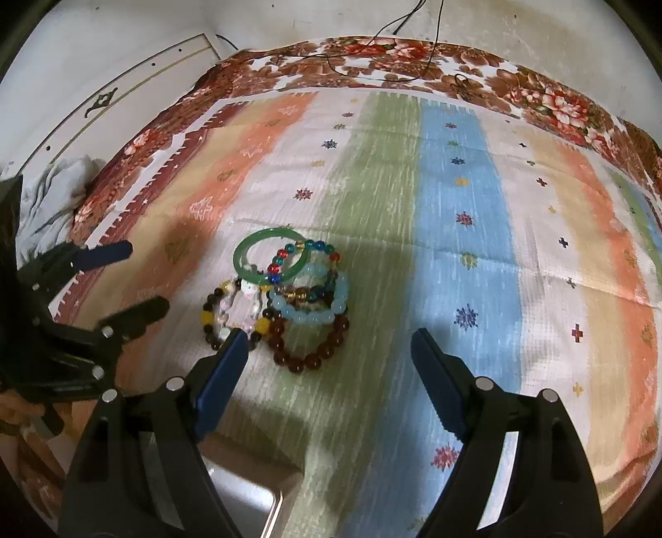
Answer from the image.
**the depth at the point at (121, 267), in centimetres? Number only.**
26.8

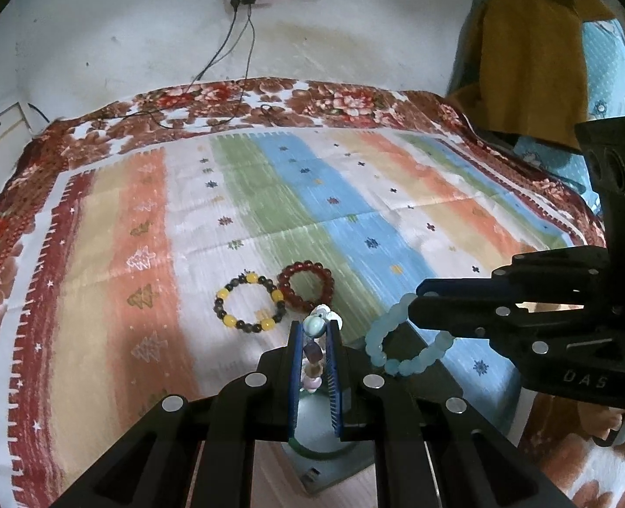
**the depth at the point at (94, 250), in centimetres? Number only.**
30.4

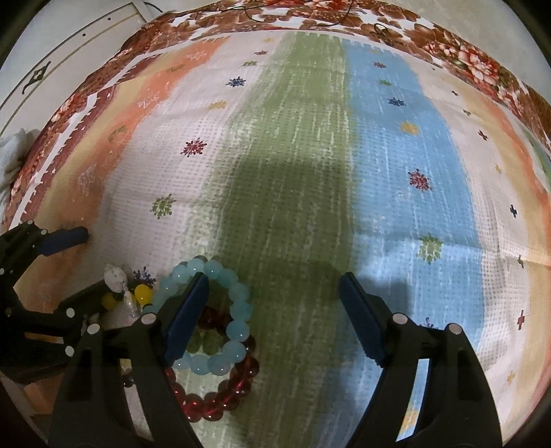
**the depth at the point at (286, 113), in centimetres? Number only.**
17.5

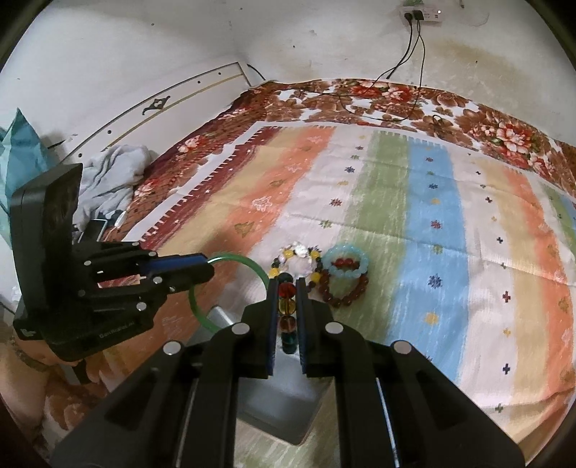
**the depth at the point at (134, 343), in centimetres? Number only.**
24.7

